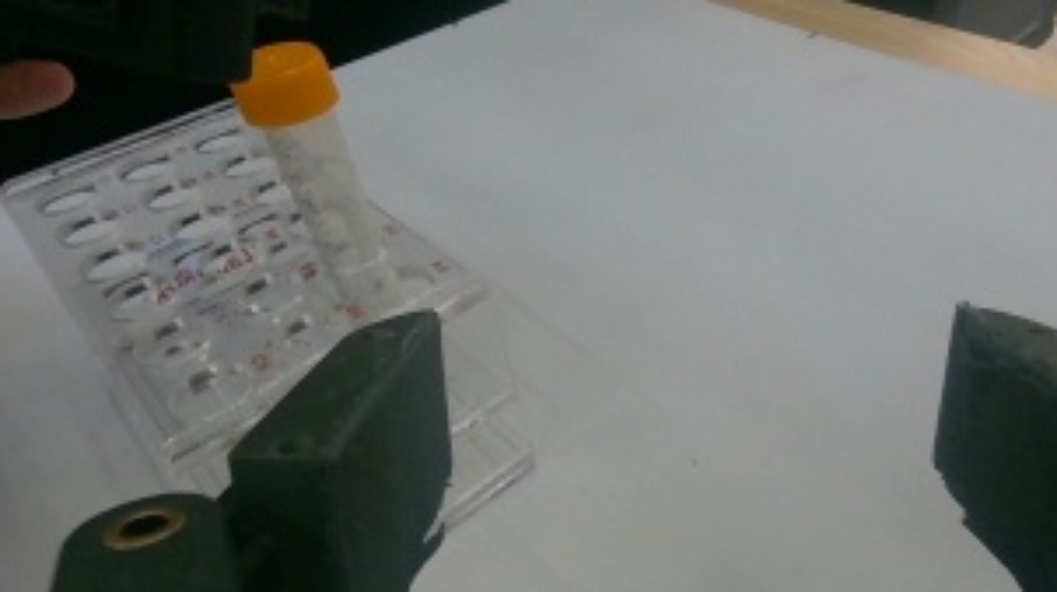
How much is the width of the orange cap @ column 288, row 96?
about 0.02 meters
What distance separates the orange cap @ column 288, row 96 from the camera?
about 0.16 meters
